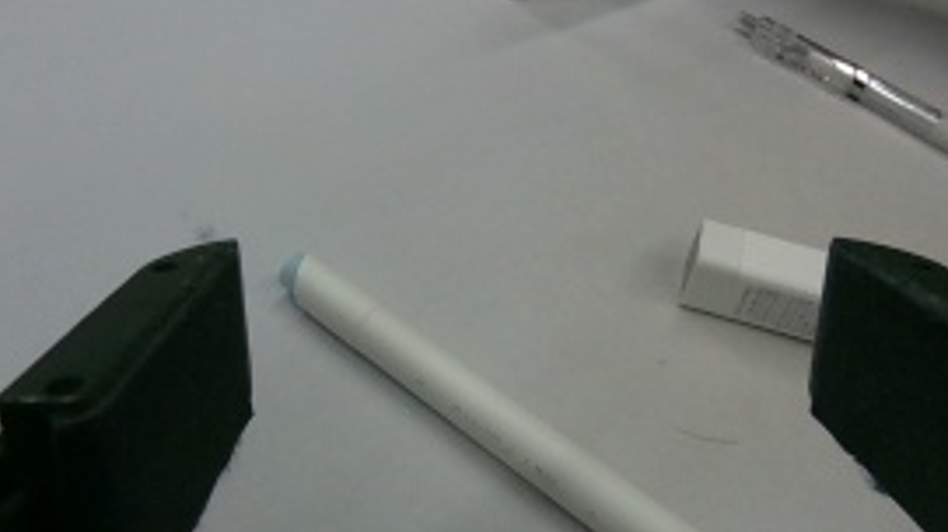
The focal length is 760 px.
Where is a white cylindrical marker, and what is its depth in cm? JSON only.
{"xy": [617, 512], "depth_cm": 15.6}
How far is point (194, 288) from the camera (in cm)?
8.3
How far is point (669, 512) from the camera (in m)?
0.157
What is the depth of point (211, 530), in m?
0.152
